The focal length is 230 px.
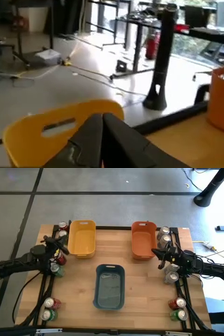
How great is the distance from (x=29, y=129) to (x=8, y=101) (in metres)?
2.337

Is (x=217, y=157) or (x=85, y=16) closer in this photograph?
(x=217, y=157)

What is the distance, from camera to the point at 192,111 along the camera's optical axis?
61.8 cm

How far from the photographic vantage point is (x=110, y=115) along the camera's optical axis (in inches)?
4.19

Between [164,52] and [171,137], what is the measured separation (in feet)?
8.251

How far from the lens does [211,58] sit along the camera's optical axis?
4157 millimetres

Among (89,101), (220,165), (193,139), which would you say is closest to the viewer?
(89,101)

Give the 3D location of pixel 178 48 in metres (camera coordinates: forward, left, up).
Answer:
(4.487, -1.219, 0.654)

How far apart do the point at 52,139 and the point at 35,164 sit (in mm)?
42

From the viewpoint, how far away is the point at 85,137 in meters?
0.080

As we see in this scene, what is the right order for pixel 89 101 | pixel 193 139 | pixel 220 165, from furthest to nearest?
pixel 193 139
pixel 220 165
pixel 89 101

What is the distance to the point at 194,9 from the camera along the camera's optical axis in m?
3.251

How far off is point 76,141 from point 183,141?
0.475 m

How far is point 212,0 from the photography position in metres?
4.169

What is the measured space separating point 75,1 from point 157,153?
6.047m

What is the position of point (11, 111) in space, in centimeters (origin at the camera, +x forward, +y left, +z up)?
(222.2, 101.9, -28.6)

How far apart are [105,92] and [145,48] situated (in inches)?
82.99

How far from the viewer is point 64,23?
5848mm

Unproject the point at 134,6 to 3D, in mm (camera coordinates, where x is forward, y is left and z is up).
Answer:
(4954, -444, 1624)

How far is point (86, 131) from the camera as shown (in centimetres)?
8.5

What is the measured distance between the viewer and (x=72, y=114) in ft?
1.146

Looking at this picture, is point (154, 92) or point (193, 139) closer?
point (193, 139)

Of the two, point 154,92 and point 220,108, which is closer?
point 220,108
